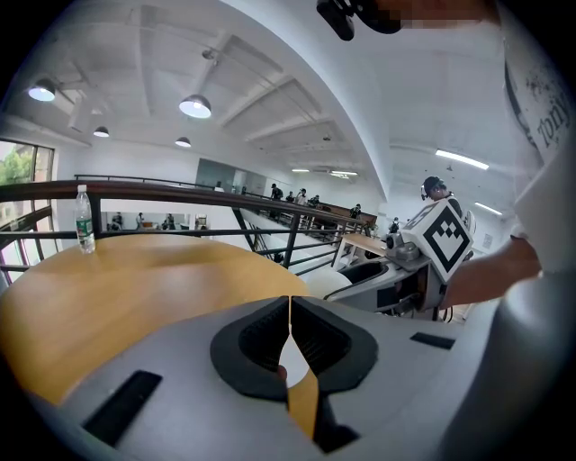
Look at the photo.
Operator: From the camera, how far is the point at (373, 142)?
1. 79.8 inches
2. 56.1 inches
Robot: 1
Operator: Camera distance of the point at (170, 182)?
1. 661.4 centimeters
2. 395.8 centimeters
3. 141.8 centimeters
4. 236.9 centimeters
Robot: 2
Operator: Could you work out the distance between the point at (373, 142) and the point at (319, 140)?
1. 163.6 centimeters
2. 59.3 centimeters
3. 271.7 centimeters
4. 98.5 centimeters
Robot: 3
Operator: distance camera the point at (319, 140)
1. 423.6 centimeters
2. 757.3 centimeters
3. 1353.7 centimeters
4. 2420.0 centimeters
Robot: 1
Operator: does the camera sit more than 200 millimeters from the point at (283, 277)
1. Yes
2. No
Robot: 1
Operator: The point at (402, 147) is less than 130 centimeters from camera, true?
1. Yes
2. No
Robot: 2
